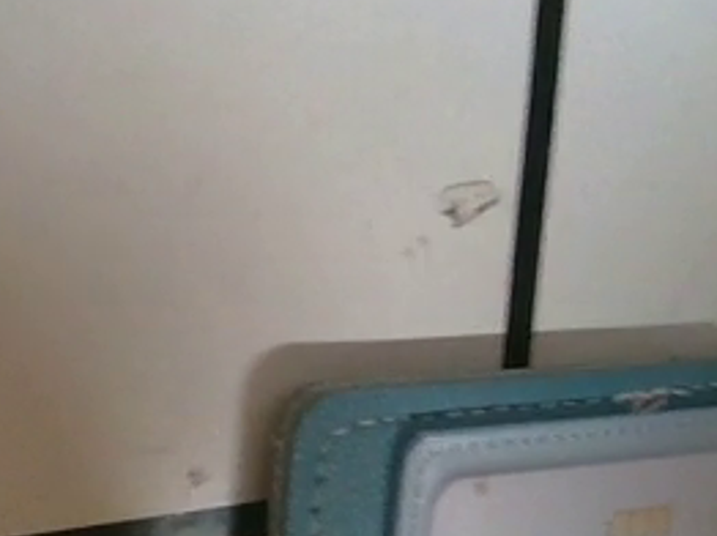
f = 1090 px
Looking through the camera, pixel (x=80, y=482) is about four inches away.
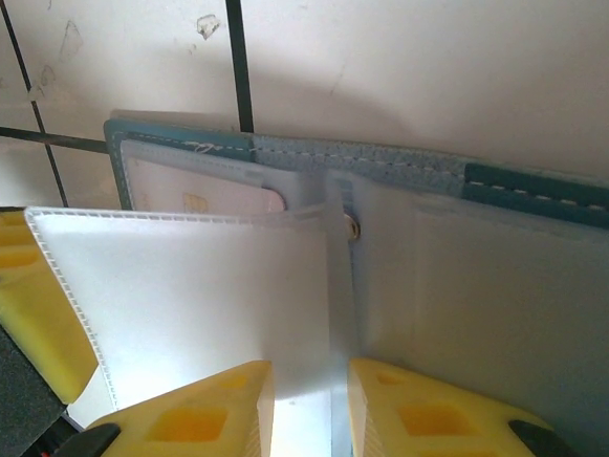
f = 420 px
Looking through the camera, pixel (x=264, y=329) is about four inches away.
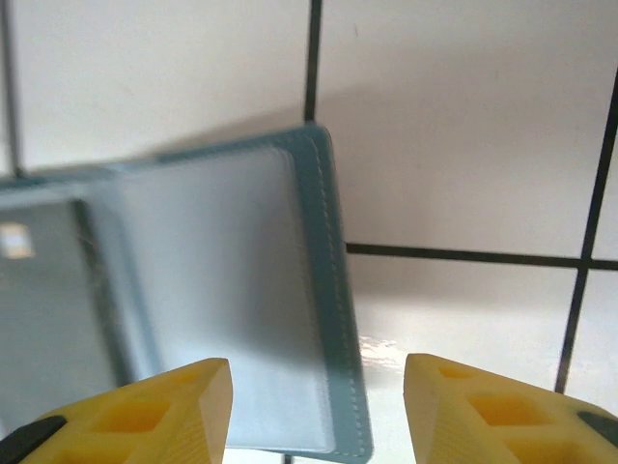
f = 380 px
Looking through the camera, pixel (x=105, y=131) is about five inches away.
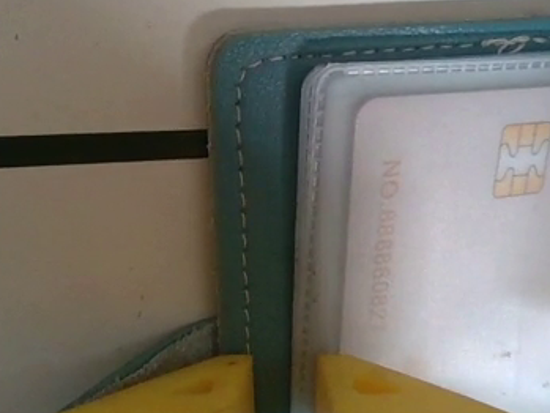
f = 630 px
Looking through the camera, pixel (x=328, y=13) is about three inches away.
